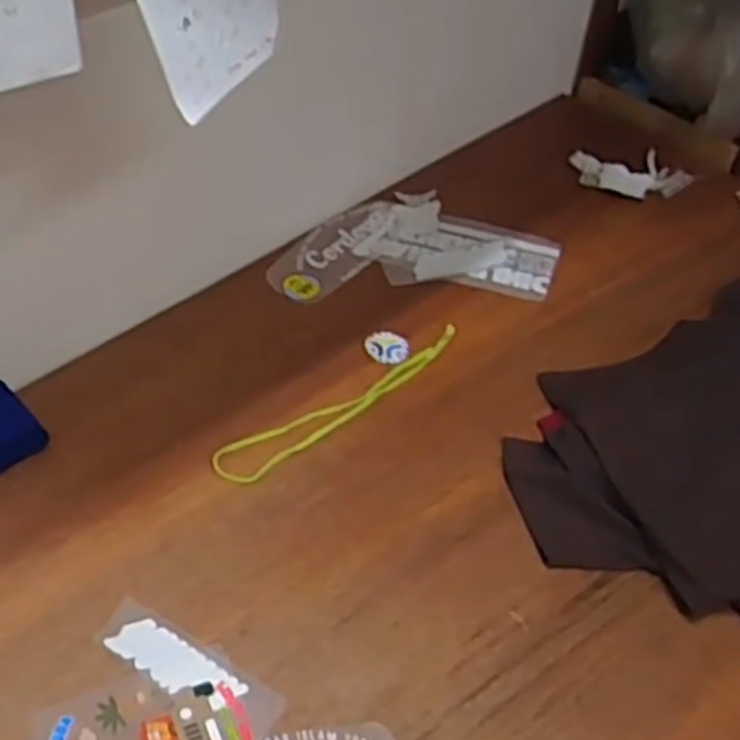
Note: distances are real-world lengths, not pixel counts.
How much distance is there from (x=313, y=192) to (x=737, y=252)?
26.55 inches

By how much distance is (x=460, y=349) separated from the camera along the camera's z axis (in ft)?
3.877

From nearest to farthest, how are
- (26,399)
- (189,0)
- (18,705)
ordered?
(189,0), (18,705), (26,399)

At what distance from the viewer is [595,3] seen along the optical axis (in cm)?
155.8

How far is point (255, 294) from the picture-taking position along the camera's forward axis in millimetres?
1238

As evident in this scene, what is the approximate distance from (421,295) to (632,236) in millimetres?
342

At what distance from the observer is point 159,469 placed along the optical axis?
1.010 metres

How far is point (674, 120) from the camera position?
151.3cm

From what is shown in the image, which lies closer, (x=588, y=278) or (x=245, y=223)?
(x=588, y=278)

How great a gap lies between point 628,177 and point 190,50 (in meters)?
0.982

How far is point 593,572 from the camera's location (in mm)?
954

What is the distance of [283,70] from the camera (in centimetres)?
148.4

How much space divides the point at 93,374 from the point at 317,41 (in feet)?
2.321

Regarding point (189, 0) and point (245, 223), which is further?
point (245, 223)

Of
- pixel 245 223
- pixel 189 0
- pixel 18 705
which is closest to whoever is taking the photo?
pixel 189 0

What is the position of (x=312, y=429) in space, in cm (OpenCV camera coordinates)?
(-7.3, 7.4, 105.6)

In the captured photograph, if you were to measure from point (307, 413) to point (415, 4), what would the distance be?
2.482 feet

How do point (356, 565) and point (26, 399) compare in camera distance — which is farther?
point (26, 399)

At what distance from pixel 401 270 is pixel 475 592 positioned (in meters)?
0.511

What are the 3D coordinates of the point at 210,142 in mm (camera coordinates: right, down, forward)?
(-272, -374, 1501)

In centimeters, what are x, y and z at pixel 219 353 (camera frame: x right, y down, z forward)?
(-20.1, -1.7, 115.2)

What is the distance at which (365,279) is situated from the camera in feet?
4.163

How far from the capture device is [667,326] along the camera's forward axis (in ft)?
3.987
